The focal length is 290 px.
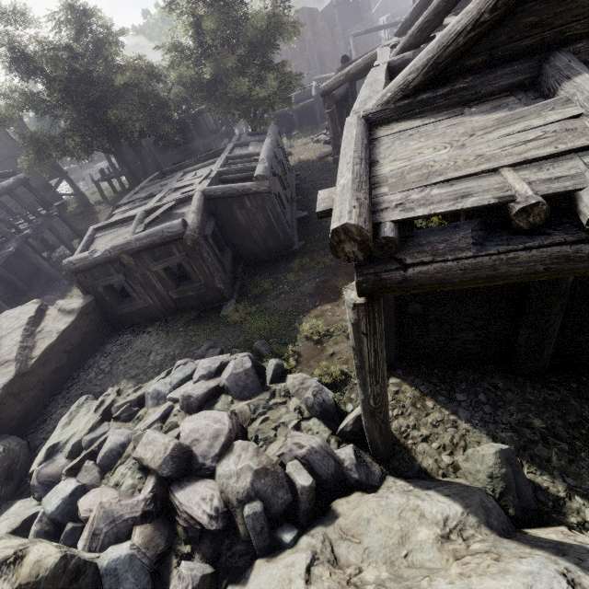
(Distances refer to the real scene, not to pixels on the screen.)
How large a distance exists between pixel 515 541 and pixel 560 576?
2.19 feet

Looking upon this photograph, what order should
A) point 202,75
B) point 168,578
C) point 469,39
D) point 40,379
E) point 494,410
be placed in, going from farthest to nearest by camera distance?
point 202,75, point 40,379, point 494,410, point 168,578, point 469,39

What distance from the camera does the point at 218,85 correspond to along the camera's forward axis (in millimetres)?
17797

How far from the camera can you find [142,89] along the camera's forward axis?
20.5 m

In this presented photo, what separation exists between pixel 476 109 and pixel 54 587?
24.9 feet

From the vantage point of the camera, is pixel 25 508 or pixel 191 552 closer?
pixel 191 552

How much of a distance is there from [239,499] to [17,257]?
71.6 feet

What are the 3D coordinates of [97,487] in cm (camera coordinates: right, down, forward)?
(-361, 352, 538)

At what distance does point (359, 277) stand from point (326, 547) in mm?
3561

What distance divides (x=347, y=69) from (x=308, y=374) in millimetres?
11323

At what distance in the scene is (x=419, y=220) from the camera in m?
11.1

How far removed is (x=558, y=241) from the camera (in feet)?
7.63

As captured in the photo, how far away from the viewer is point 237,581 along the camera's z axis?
3.97 meters

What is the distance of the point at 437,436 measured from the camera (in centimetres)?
524

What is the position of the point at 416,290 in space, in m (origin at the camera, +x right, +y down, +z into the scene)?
(1.19, -0.04, 2.88)

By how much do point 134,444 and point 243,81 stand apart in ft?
56.7

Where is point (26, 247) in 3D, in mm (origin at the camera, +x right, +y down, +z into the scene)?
(-14041, -2481, 15414)

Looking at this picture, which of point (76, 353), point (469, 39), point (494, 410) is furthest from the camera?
point (76, 353)

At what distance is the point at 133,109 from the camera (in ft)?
68.7

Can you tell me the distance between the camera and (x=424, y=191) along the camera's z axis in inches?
111

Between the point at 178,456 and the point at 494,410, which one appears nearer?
the point at 178,456

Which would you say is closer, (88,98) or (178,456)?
(178,456)

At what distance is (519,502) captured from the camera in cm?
411
